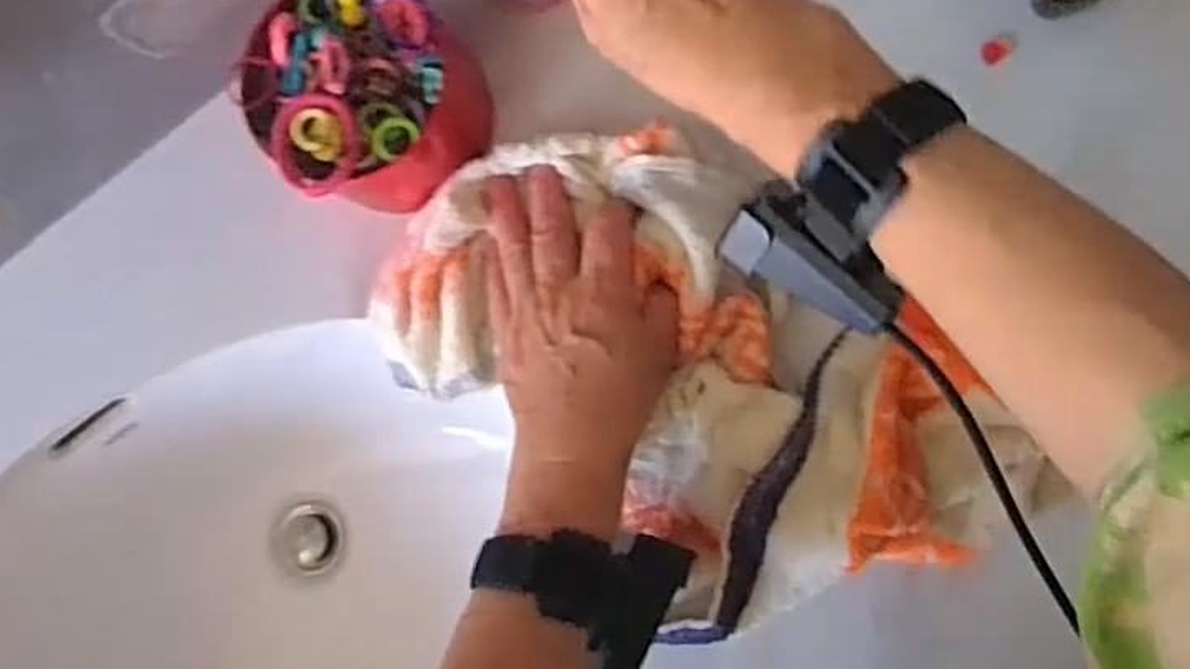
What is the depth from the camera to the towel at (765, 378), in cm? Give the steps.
Edges: (499, 144), (919, 563)
True span parallel to the image plane ≈ 28.6 cm
Span in pixels = √((919 − 499)² + (563 − 144)²) = 593 px
Focal length ≈ 930 px
Distance from the camera = focal length × true span / span in pixels = 930 × 28.6 / 593 = 44.9 cm
